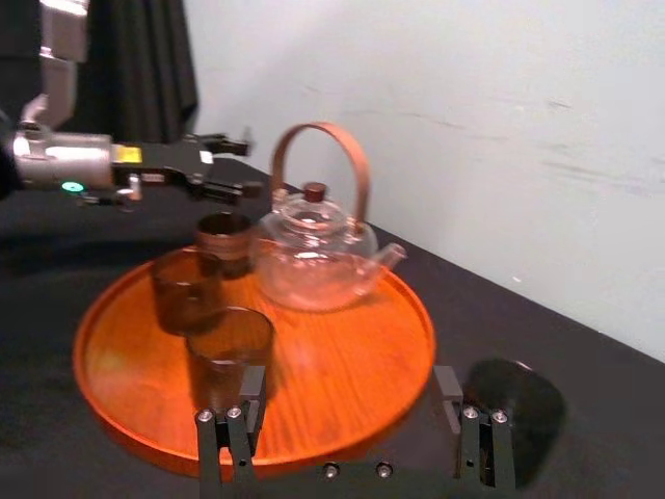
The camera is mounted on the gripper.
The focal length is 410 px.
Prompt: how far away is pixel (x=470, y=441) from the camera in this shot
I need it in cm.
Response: 14.3 centimetres.

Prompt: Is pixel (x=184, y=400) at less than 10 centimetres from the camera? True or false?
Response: False.

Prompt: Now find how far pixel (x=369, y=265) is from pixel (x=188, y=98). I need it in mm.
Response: 867 millimetres.

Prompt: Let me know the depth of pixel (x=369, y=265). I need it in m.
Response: 0.422 metres.

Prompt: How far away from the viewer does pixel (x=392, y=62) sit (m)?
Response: 0.588 metres.

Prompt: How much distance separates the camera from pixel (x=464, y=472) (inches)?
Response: 5.4 inches.

